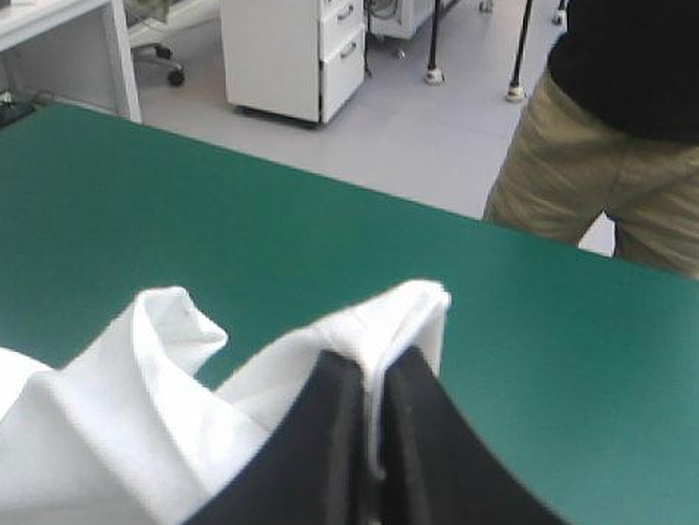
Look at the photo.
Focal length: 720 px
Quick one: the surface at 604,288 or the surface at 465,18, which is farther out from the camera?

The surface at 465,18

Checking: how far is the surface at 604,288 from the surface at 487,68, in m?

2.55 meters

What's farther from the viewpoint: the surface at 487,68 or the surface at 289,137?

The surface at 487,68

Range to the surface at 268,47, in m?

2.60 meters

what is distance of the surface at 542,270 to the camera
Use m.

0.85 meters

distance from camera to the surface at 179,35, in m?

3.37 meters

